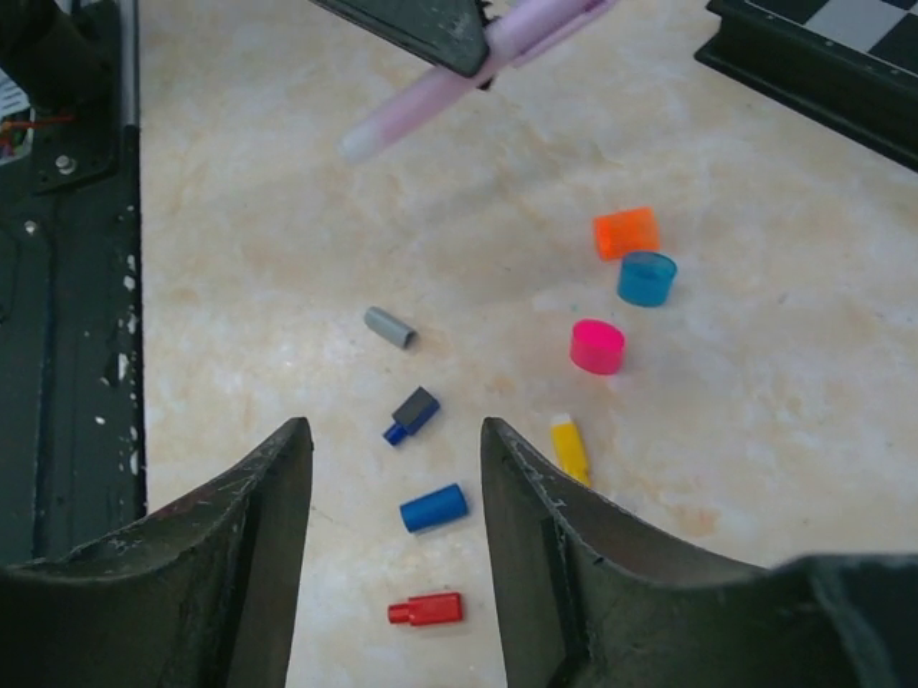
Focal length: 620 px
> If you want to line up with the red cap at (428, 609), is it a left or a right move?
right
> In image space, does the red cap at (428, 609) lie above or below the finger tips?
below
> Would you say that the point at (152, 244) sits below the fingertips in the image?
no
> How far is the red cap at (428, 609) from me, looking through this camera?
approx. 28.5 centimeters
